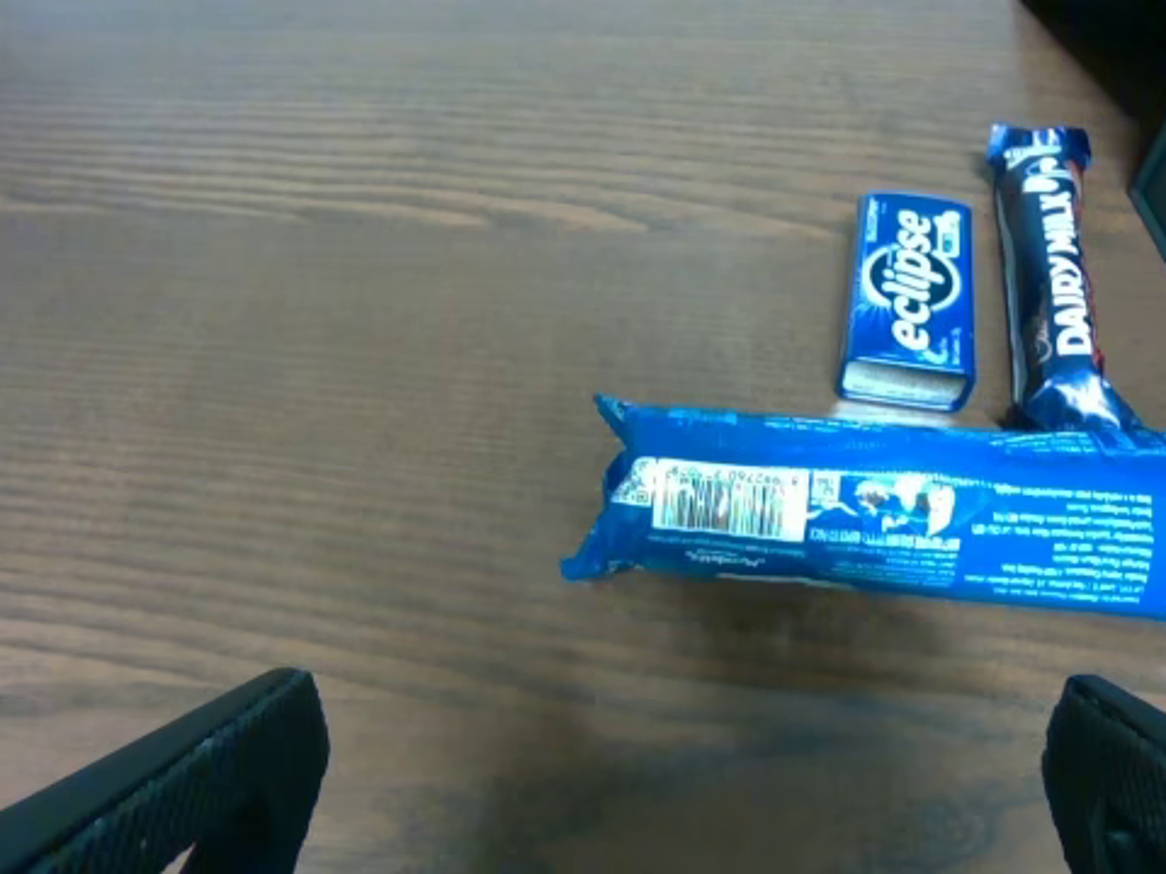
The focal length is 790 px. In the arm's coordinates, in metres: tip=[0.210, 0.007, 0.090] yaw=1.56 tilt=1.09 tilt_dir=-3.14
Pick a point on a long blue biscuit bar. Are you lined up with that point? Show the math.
Long blue biscuit bar: at (1074, 520)
Spot straight below the gripper: (679, 852)
Offset right in the picture ≈ 0.093 m
Offset up in the picture ≈ 0.064 m
Picture right, in the arm's axes = (cos(yaw), sin(yaw)) = (cos(1.56), sin(1.56)) = (0.011, 1.000)
Picture up, in the arm's axes = (-sin(yaw), cos(yaw)) = (-1.000, 0.011)
Move = offset right × picture right + offset up × picture up = 0.093 × (0.011, 1.000) + 0.064 × (-1.000, 0.011) = (-0.063, 0.094) m
Goal = tip + move = (0.210, 0.007) + (-0.063, 0.094) = (0.147, 0.101) m
Distance to move = √((-0.063)² + 0.094²) = 0.113 m
Lined up (within 0.02 m)? 0.113 ≥ 0.02, so no
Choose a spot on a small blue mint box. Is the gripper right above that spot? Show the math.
Small blue mint box: at (907, 353)
Spot straight below the gripper: (679, 852)
Offset right in the picture ≈ 0.068 m
Offset up in the picture ≈ 0.130 m
Picture right, in the arm's axes = (cos(yaw), sin(yaw)) = (cos(1.56), sin(1.56)) = (0.011, 1.000)
Picture up, in the arm's axes = (-sin(yaw), cos(yaw)) = (-1.000, 0.011)
Move = offset right × picture right + offset up × picture up = 0.068 × (0.011, 1.000) + 0.130 × (-1.000, 0.011) = (-0.129, 0.069) m
Goal = tip + move = (0.210, 0.007) + (-0.129, 0.069) = (0.081, 0.076) m
Distance to move = √((-0.129)² + 0.069²) = 0.146 m
Lined up (within 0.02 m)? 0.146 ≥ 0.02, so no
